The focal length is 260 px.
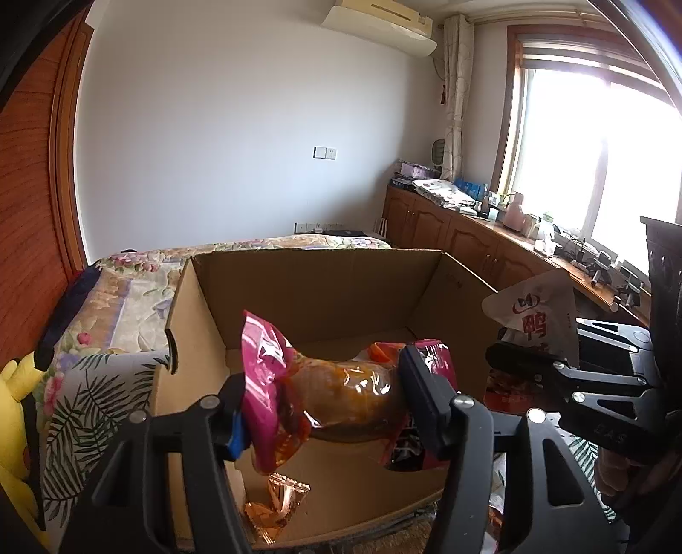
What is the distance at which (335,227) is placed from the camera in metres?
2.121

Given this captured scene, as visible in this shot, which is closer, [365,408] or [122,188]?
[365,408]

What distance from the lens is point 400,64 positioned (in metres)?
1.514

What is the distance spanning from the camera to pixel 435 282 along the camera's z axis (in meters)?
0.332

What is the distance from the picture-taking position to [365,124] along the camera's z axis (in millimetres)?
1728

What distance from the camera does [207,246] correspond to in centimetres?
108.0

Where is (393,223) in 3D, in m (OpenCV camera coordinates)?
(0.443, -0.489, 2.068)

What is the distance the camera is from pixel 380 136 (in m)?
1.823

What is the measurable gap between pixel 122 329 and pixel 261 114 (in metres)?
1.549

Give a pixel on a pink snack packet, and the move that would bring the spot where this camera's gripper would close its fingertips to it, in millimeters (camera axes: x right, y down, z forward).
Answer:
(341, 392), offset (1, 4, -42)

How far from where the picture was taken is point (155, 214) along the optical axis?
1473mm

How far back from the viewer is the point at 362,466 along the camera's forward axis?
190 millimetres

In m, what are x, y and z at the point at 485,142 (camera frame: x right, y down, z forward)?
(1.072, -1.035, 1.501)

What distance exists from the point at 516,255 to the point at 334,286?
4.037 ft

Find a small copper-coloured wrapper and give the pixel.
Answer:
[277,507]

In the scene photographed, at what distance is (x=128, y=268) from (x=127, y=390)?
2.832 feet

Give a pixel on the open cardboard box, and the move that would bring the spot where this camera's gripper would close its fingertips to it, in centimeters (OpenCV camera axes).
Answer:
(324, 293), offset (-1.6, -2.3, 16.4)

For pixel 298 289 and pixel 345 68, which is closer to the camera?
pixel 298 289

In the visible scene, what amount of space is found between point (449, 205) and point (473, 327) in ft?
4.768

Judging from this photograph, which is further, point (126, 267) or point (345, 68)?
point (345, 68)
